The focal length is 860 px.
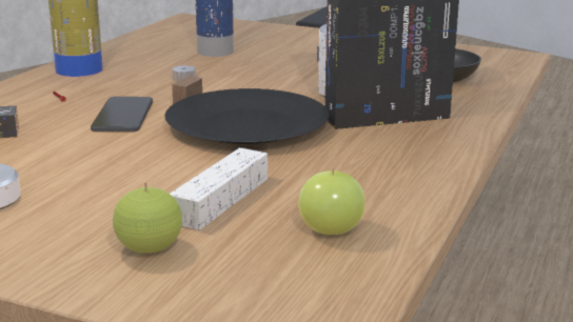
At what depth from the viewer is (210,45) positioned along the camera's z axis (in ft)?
5.70

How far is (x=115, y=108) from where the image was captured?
141.3 centimetres

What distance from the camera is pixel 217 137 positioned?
4.280ft

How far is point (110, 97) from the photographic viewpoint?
1469 millimetres

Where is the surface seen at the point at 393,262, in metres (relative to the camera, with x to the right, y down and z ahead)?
(0.119, 0.113, 0.953)

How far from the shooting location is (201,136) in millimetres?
1277

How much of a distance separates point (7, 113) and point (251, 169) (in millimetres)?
426

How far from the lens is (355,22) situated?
129.2 cm

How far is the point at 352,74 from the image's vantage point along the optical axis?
132.2cm

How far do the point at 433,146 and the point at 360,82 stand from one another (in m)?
0.15

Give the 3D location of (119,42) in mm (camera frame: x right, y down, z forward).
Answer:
(-357, -254, 1845)

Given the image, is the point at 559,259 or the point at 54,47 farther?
the point at 559,259

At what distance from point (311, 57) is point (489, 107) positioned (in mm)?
434

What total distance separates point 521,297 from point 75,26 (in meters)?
1.46

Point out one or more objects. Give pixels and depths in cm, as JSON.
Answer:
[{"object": "phone", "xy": [122, 115], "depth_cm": 138.4}, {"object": "block", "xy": [186, 88], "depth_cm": 143.1}]

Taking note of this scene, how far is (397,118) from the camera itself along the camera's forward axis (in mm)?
1373
